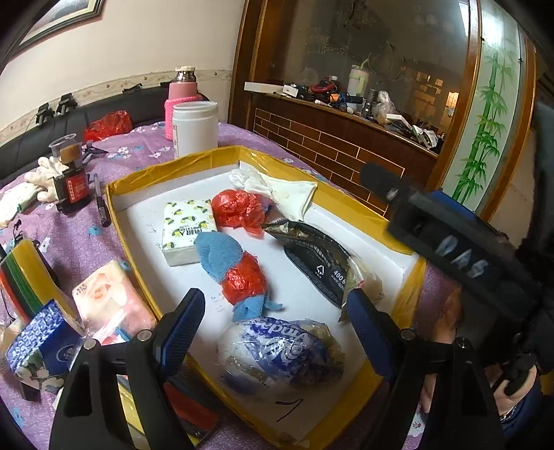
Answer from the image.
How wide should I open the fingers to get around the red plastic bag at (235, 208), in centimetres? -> 4.1 cm.
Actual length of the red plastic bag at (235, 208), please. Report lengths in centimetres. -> 5.9 cm.
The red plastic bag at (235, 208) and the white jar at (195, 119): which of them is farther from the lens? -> The white jar.
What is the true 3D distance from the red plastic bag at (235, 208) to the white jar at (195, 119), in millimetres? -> 197 mm.
